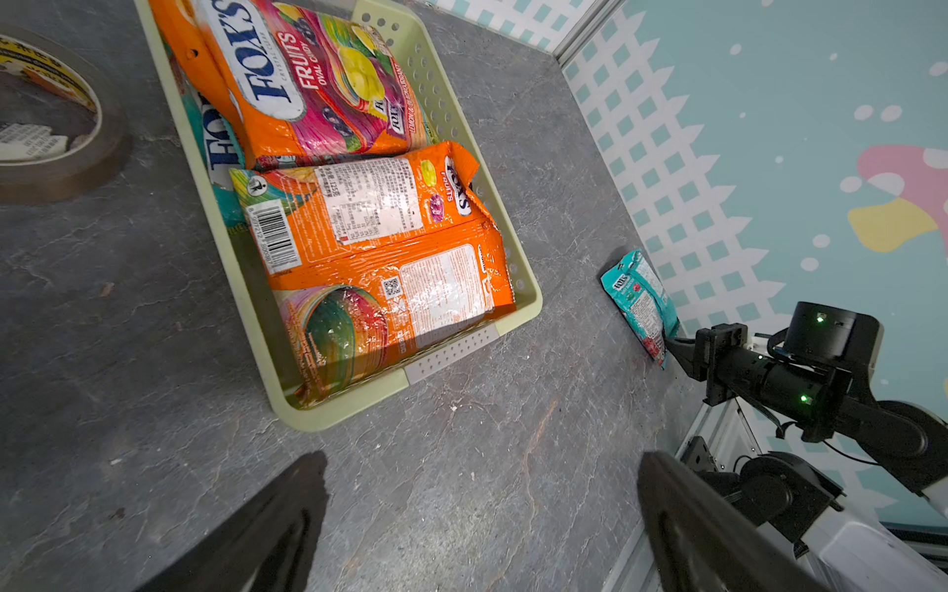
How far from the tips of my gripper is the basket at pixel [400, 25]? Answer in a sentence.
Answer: The Euclidean distance from the gripper fingertips to the basket at pixel [400, 25] is 14.5 in.
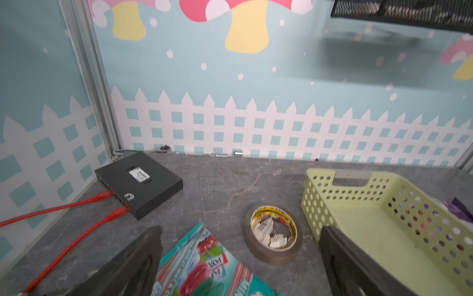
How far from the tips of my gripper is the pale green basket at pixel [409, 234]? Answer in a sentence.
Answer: The Euclidean distance from the gripper fingertips to the pale green basket at pixel [409, 234] is 16.0 in.
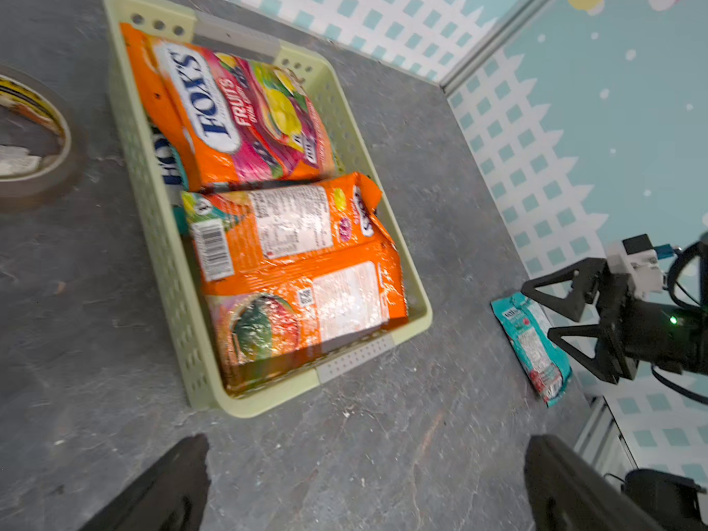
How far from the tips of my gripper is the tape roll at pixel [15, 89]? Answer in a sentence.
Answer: The Euclidean distance from the gripper fingertips to the tape roll at pixel [15, 89] is 13.1 in.
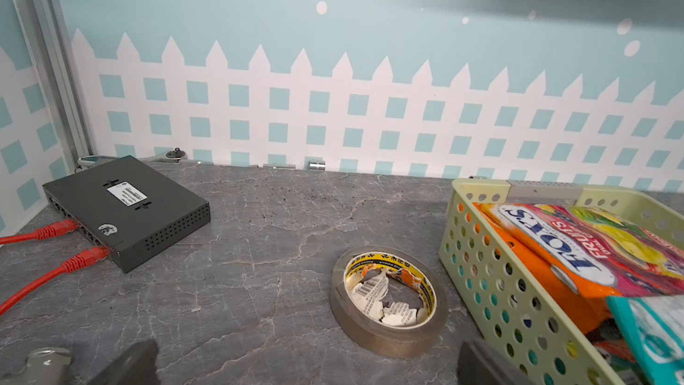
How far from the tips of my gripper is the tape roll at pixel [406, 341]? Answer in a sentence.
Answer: The Euclidean distance from the gripper fingertips to the tape roll at pixel [406, 341] is 6.5 in.
